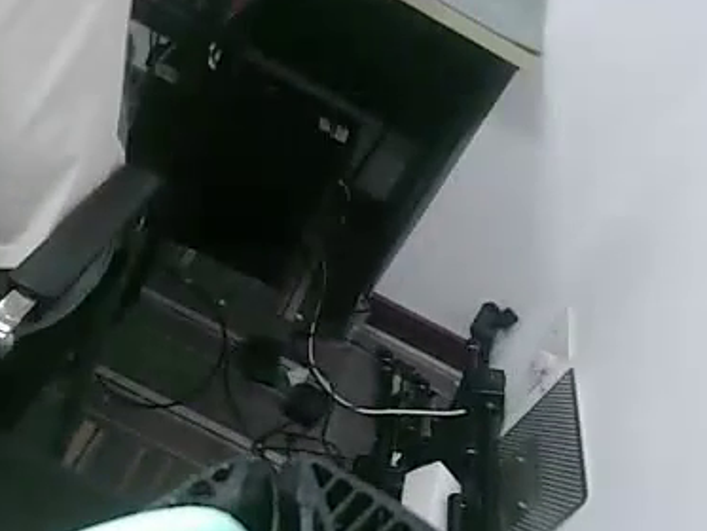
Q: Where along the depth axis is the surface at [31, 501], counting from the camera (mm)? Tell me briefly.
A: Depth: 371 millimeters.
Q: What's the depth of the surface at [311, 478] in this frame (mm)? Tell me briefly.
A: Around 119 millimeters.
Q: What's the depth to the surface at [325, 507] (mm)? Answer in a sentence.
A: It's roughly 112 millimeters from the lens.
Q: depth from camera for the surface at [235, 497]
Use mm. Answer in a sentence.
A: Its depth is about 112 millimeters.
